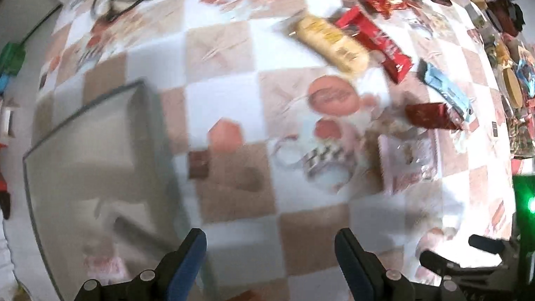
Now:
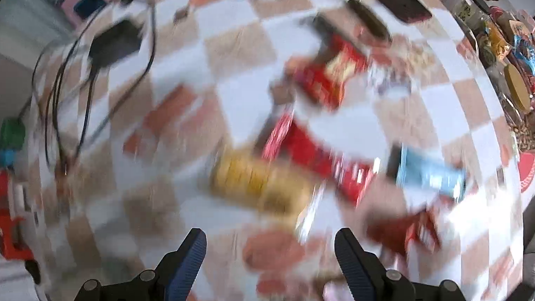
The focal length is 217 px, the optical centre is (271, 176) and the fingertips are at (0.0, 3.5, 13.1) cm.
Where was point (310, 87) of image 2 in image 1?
[369, 3]
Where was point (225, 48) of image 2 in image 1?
out of view
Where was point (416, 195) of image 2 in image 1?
[437, 95]
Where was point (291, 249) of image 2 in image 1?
[349, 100]
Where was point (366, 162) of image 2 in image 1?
[407, 55]
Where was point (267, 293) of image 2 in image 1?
[323, 137]
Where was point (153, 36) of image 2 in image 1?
out of view
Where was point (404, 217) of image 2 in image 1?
[429, 103]
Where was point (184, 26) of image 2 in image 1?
out of view
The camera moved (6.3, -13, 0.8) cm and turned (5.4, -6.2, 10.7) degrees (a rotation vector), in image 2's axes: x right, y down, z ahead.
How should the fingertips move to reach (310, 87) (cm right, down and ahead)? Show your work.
In image 1: (369, 3)
Lens distortion: too large to triangulate
Estimated depth ≈ 18.0 cm
Right of the camera ≈ 3.5 cm
Down from the camera ≈ -8.0 cm
Offset = (right, down, depth) - fingertips = (3.5, -8.0, 18.0) - (0.0, 3.5, 13.1) = (3.5, -11.5, 4.9) cm
Would the fingertips close on that exact spot? no
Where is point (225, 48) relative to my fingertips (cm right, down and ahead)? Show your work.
In image 1: out of view, so can't triangulate
Estimated depth ≈ 18.7 cm
Right of the camera ≈ -4.7 cm
Down from the camera ≈ -12.8 cm
Offset = (right, down, depth) - fingertips = (-4.7, -12.8, 18.7) - (0.0, 3.5, 13.1) = (-4.7, -16.3, 5.6) cm
Would the fingertips close on that exact spot? no
